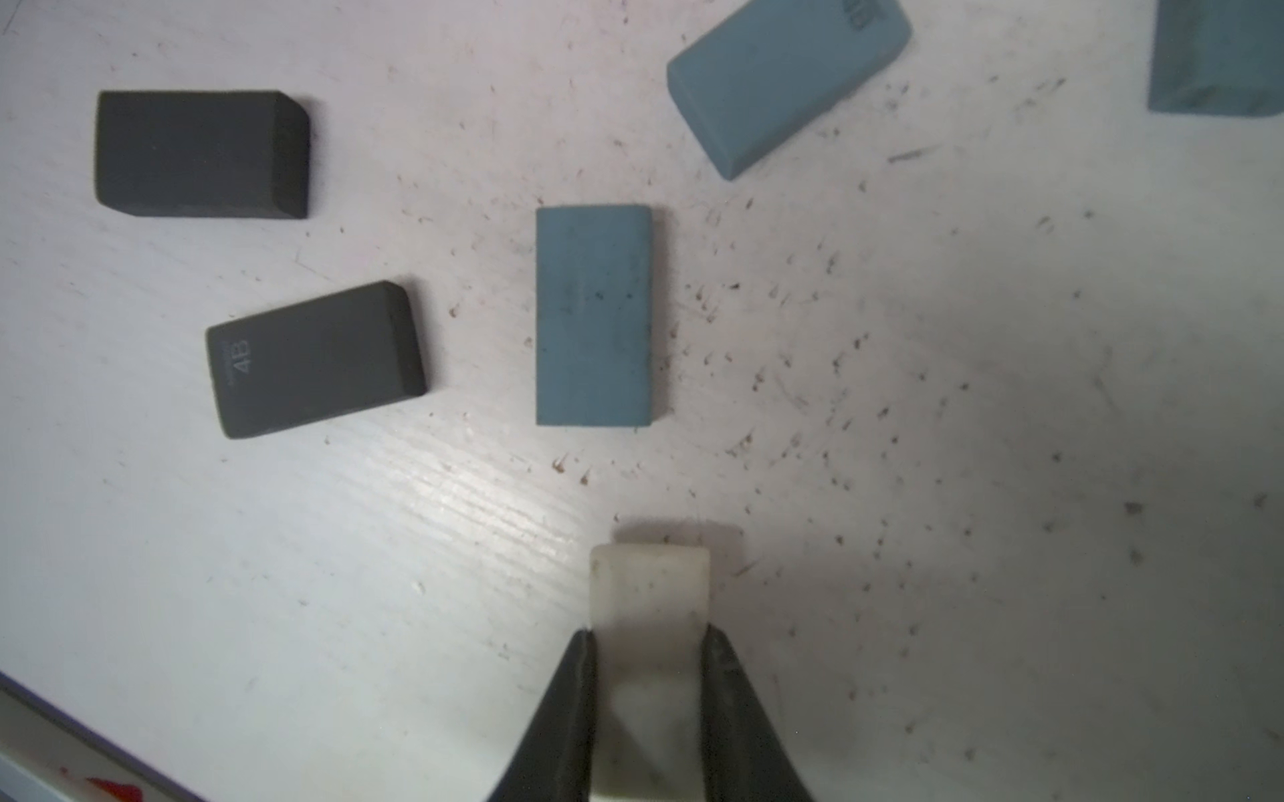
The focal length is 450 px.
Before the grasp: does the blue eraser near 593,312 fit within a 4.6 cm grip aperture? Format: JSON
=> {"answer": true}
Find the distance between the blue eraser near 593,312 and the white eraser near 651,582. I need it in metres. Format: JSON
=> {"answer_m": 0.054}
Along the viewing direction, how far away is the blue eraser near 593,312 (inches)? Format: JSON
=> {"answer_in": 3.8}
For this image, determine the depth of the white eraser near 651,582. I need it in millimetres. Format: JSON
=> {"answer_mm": 93}
